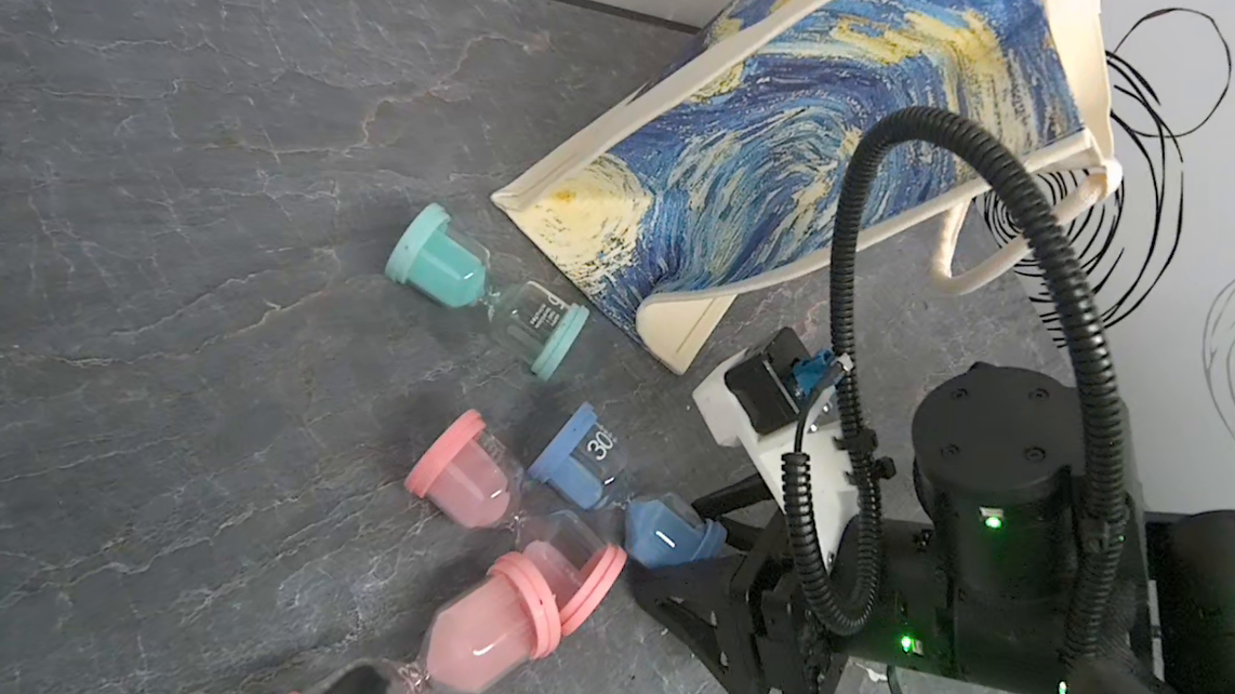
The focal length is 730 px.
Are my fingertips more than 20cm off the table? Yep.
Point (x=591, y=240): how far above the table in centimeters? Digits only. 2.0
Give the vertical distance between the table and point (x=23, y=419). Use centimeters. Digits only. 0.0
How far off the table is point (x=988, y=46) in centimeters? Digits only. 25.1
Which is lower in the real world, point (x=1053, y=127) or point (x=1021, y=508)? point (x=1021, y=508)
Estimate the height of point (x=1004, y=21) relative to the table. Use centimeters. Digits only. 26.3
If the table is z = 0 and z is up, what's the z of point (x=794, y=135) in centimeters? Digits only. 14.8
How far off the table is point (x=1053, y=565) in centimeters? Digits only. 20.4
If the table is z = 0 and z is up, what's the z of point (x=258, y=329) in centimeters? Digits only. 0.0
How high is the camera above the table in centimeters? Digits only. 35.2
